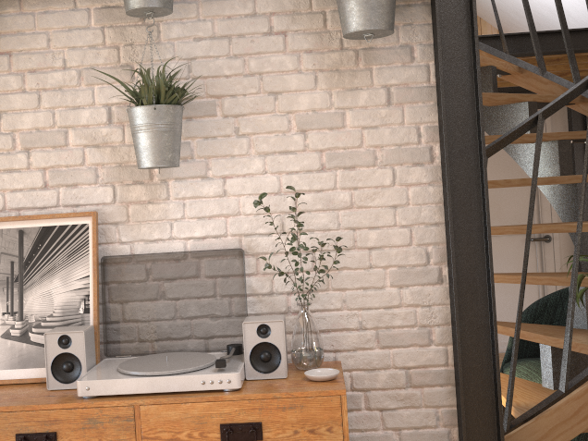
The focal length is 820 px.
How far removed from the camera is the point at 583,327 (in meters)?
3.68

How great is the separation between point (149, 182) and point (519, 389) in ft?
6.06

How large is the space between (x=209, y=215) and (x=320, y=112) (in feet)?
1.77

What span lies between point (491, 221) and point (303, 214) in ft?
16.5

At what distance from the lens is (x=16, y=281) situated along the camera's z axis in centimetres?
287

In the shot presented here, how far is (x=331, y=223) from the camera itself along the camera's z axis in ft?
9.55

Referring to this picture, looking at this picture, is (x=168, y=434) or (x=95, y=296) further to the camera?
(x=95, y=296)

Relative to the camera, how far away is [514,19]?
7011 mm

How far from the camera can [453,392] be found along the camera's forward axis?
2.92 m

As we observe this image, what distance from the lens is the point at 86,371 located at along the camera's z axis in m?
2.67

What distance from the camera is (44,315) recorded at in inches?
112

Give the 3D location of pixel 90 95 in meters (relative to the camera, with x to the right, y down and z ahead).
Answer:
(-0.73, -0.45, 2.92)

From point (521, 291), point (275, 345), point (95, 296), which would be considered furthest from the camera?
point (521, 291)

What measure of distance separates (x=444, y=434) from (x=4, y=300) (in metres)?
1.61

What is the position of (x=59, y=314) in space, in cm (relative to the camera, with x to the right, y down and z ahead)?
(-82, 33, 285)

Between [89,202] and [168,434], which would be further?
[89,202]

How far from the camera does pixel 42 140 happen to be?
2924 mm

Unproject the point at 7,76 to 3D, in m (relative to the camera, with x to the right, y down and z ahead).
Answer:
(-1.04, -0.52, 2.92)

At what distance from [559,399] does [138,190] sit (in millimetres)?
1733

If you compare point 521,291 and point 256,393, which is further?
point 521,291

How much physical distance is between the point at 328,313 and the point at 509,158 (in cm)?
510

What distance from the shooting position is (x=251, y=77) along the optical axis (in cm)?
290

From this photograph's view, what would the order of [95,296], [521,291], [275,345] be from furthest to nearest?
[521,291], [95,296], [275,345]
